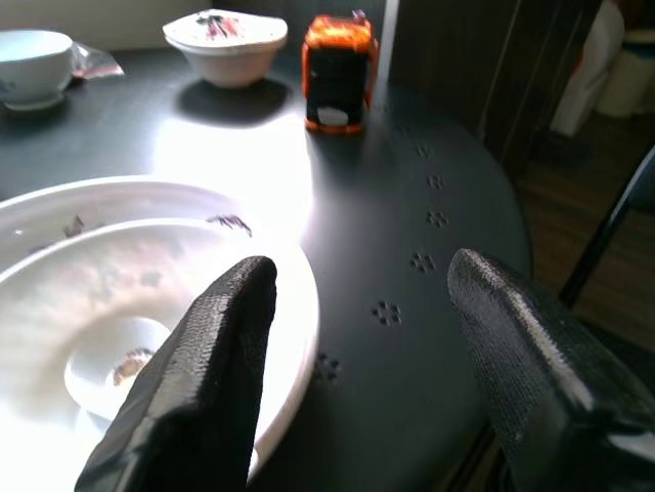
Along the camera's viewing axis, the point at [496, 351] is 3 inches out.
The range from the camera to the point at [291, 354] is 6 inches.
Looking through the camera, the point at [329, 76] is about 15 inches away.
